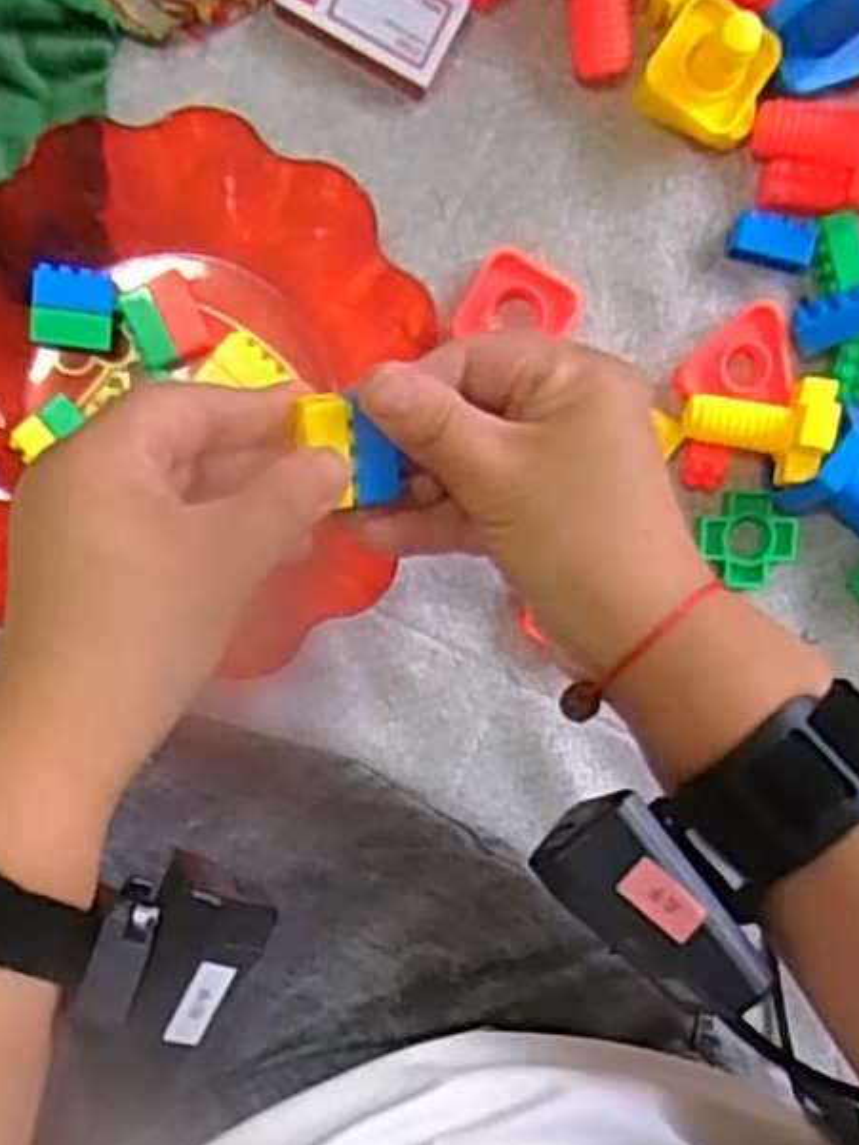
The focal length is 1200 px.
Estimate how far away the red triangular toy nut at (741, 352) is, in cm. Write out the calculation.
Endpoints: (673, 377), (795, 377)
Real span ≈ 5.0 cm
Span in pixels = 795 - 673 = 122 px
Distance = focal length × real span / span in pixels = 1200 × 5.0 / 122 = 49.2 cm
